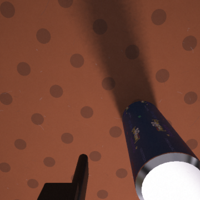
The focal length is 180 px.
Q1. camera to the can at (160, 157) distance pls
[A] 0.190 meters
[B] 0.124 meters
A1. B

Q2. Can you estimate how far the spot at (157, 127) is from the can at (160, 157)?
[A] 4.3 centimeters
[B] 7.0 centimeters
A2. A

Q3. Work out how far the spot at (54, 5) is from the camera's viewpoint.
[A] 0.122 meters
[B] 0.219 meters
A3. B

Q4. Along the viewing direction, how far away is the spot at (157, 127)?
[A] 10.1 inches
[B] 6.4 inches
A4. B

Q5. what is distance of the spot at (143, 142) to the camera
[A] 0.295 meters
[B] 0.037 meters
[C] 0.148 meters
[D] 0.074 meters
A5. C

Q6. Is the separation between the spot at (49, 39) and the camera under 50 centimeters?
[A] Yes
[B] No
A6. A

